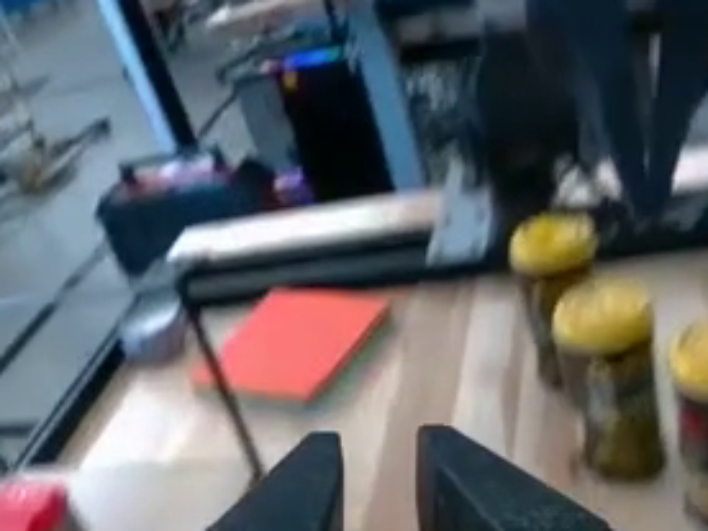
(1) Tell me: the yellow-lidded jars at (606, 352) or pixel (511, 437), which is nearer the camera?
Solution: yellow-lidded jars at (606, 352)
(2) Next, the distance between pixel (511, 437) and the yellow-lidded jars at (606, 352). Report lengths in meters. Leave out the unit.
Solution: 0.122
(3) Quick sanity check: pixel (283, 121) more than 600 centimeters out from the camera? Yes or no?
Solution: No.
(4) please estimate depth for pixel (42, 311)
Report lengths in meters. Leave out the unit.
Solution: 2.721
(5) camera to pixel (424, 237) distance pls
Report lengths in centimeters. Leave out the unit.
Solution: 76.4
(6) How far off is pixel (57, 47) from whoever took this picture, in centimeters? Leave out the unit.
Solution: 578.5
